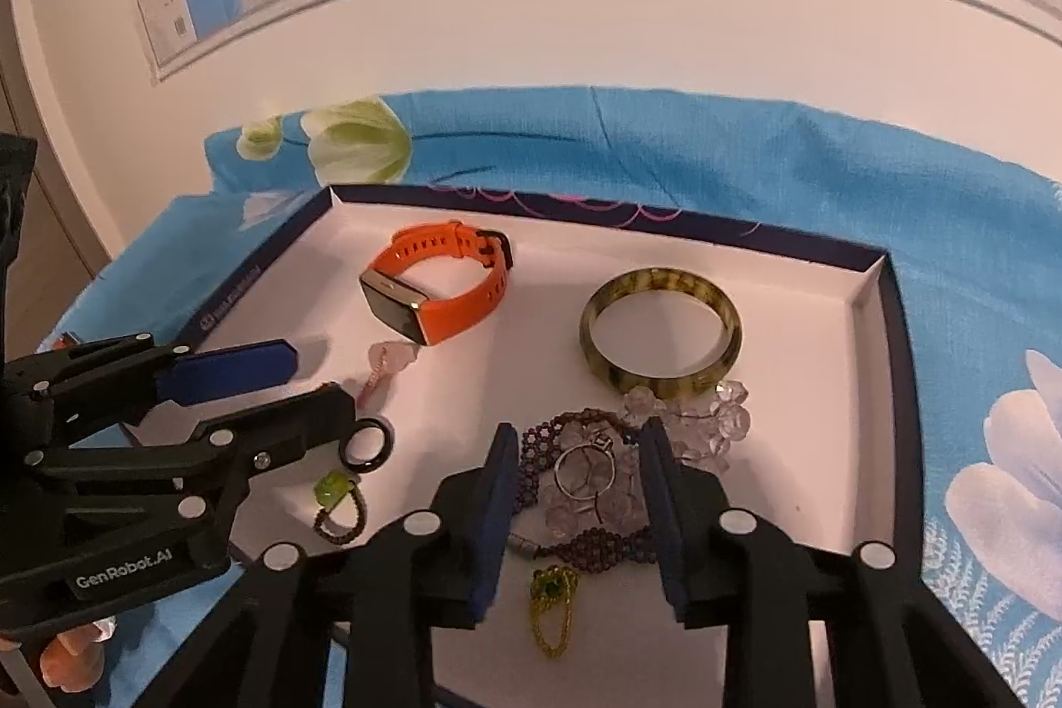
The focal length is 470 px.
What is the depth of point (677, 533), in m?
0.078
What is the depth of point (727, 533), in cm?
7.4
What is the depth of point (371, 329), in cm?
20.0
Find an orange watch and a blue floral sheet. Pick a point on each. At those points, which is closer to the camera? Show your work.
Orange watch: at (426, 320), depth ≈ 17.8 cm
Blue floral sheet: at (964, 230), depth ≈ 20.8 cm
Comparison: 17.8 < 20.8
Answer: orange watch
